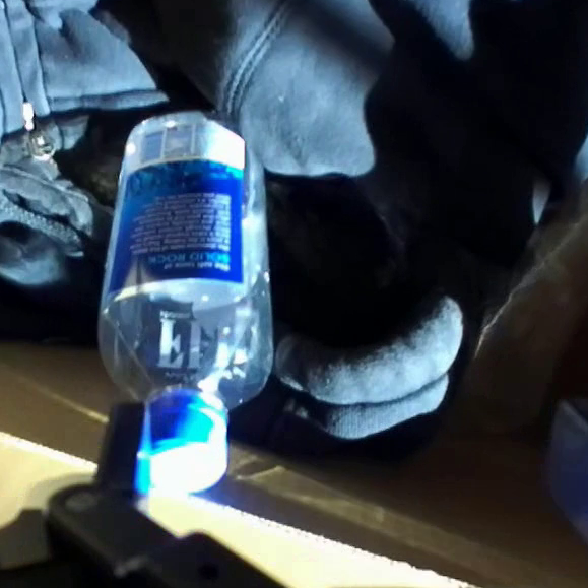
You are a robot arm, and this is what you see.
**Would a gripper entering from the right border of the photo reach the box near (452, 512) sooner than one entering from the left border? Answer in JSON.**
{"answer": "yes"}

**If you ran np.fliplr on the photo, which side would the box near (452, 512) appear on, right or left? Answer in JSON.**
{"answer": "left"}

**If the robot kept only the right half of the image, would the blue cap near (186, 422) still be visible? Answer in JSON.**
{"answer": "no"}

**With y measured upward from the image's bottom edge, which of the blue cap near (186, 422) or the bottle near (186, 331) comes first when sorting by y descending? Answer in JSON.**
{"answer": "the bottle"}

